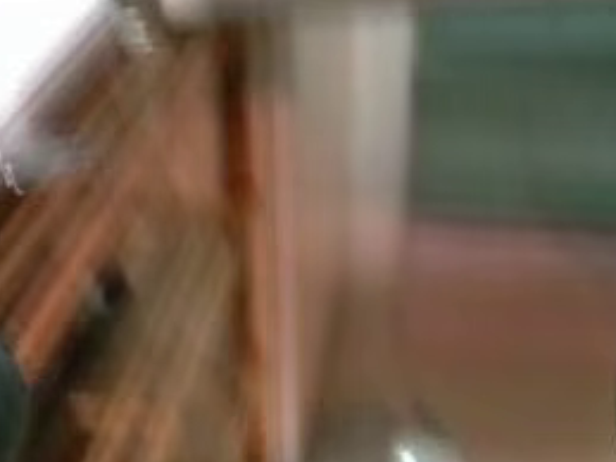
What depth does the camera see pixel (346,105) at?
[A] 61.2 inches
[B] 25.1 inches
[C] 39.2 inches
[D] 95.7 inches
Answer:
[C]
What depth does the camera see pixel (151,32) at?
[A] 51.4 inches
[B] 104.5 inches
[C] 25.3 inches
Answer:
[C]
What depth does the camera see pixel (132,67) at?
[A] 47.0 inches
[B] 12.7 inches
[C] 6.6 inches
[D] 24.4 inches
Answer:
[D]
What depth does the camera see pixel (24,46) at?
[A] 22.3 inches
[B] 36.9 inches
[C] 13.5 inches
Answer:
[A]
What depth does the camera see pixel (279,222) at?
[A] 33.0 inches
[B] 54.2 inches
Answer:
[A]
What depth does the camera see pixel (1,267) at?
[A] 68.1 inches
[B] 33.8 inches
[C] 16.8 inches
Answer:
[C]
